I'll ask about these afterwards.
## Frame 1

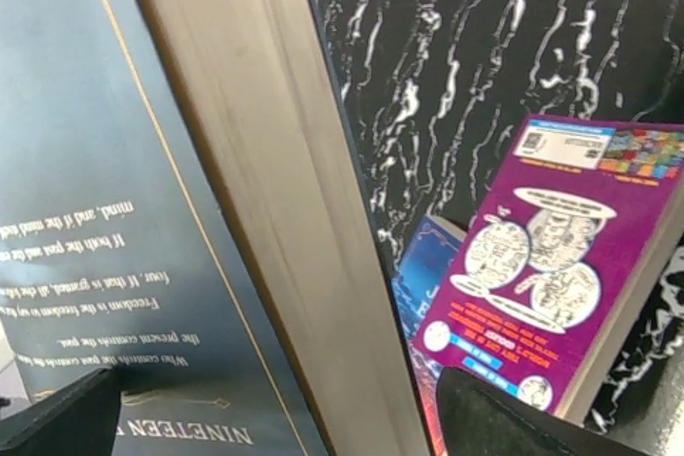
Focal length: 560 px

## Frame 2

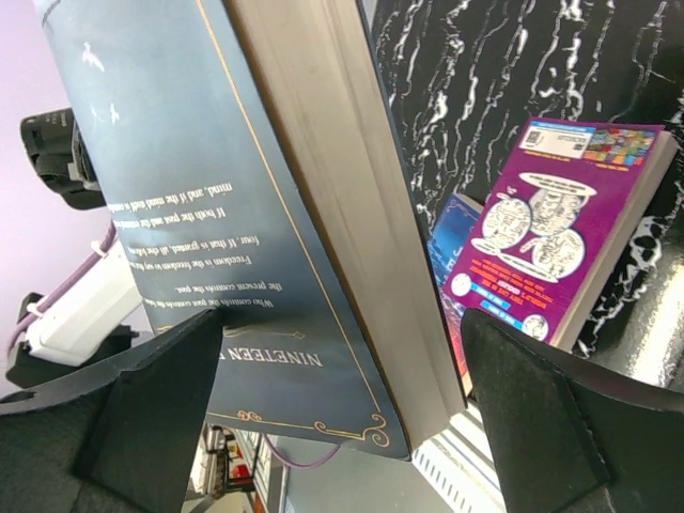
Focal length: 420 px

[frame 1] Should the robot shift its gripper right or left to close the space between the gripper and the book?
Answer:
right
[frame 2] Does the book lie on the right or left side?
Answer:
right
